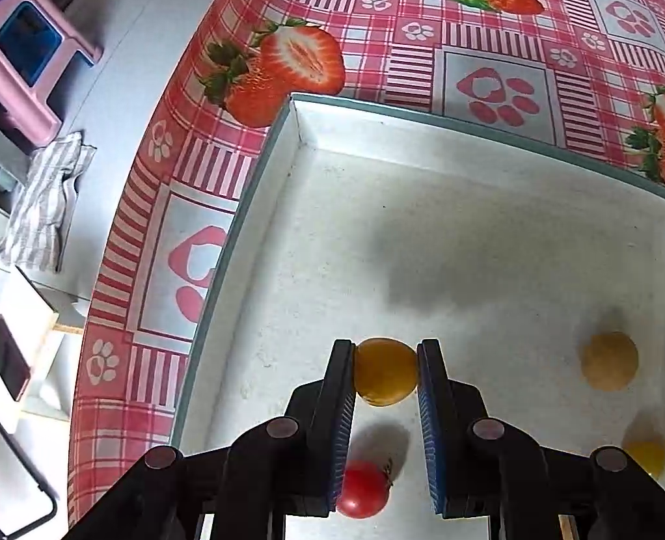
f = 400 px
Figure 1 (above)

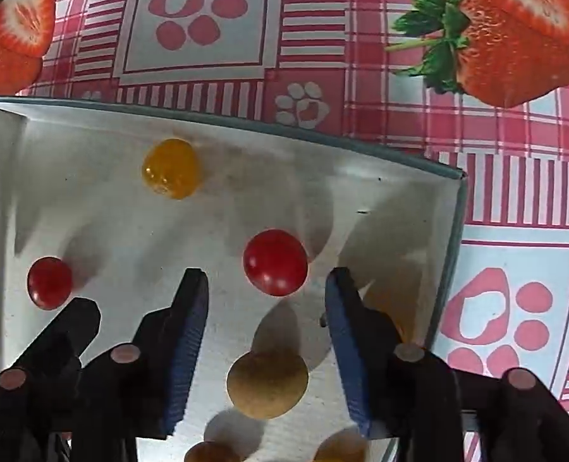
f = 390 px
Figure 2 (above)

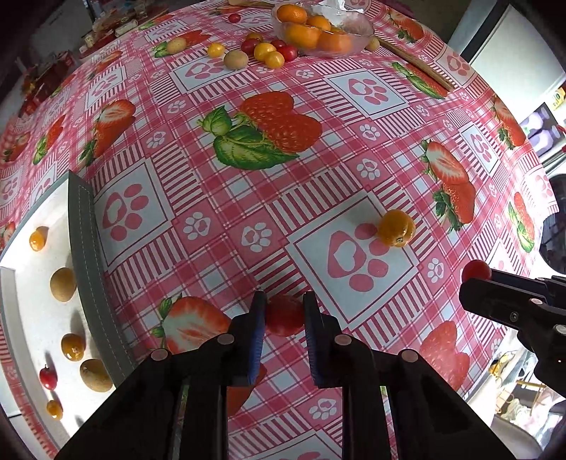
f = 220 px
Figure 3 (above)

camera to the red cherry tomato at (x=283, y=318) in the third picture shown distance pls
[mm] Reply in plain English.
The depth of the red cherry tomato at (x=283, y=318) in the third picture shown is 114 mm.
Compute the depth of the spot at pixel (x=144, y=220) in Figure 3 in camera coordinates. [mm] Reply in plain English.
The picture puts the spot at pixel (x=144, y=220) in Figure 3 at a depth of 134 mm.
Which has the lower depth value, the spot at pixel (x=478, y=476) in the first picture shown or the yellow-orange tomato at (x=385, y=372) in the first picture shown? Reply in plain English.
Comparing how far the spot at pixel (x=478, y=476) in the first picture shown and the yellow-orange tomato at (x=385, y=372) in the first picture shown are from the camera, the nearer is the spot at pixel (x=478, y=476) in the first picture shown.
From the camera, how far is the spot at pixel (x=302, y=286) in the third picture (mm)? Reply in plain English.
Along the camera's viewing axis, the spot at pixel (x=302, y=286) in the third picture is 132 mm out.
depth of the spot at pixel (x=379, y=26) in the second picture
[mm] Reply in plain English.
The spot at pixel (x=379, y=26) in the second picture has a depth from the camera of 127 mm.
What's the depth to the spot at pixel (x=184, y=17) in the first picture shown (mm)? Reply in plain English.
From where the picture was taken, the spot at pixel (x=184, y=17) in the first picture shown is about 1027 mm away.
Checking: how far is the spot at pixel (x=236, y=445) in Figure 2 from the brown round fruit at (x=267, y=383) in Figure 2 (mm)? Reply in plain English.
Taking depth into account, the spot at pixel (x=236, y=445) in Figure 2 and the brown round fruit at (x=267, y=383) in Figure 2 are 51 mm apart.
